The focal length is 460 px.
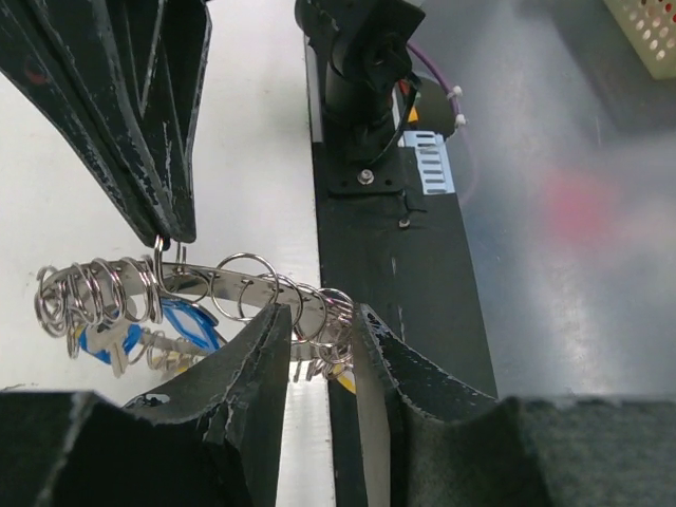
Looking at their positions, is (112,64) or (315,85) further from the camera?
(315,85)

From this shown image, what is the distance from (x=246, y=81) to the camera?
45.3 centimetres

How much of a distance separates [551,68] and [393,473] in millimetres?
551

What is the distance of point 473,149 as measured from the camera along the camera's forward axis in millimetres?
452

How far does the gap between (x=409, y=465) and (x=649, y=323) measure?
424 mm

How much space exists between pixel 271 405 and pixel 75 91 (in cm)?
9.2

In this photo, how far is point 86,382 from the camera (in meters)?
0.335

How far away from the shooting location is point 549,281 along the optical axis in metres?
0.401

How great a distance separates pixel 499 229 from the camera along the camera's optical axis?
1.373ft

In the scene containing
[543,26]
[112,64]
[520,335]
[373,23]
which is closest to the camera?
[112,64]

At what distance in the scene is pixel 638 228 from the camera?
431mm

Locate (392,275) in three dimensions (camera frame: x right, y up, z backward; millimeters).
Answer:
(45, -18, -389)

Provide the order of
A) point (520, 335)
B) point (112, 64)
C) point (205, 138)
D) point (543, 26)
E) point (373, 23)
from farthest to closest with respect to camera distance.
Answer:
point (543, 26), point (205, 138), point (520, 335), point (373, 23), point (112, 64)

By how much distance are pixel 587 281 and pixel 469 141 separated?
0.170 m

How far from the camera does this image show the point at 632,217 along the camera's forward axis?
1.430 ft

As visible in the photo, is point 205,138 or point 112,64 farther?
point 205,138

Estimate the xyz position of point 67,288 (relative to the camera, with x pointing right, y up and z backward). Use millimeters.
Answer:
(-102, -13, -169)

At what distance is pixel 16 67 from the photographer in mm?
109

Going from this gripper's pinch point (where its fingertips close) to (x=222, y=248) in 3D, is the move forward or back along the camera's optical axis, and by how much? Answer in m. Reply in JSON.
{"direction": "forward", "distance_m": 0.234}

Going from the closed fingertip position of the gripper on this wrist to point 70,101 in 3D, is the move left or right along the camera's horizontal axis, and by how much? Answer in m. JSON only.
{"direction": "left", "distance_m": 0.062}

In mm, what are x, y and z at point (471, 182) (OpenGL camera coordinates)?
(125, 67, -436)

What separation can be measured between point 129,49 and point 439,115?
0.388 metres

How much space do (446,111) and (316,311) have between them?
354 mm

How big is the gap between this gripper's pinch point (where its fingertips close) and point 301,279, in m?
0.232

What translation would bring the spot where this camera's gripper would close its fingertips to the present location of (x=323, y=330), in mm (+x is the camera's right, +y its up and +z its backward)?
(0, -9, -25)

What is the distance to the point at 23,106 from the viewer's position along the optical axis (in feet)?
1.418

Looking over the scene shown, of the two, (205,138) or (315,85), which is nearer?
(205,138)
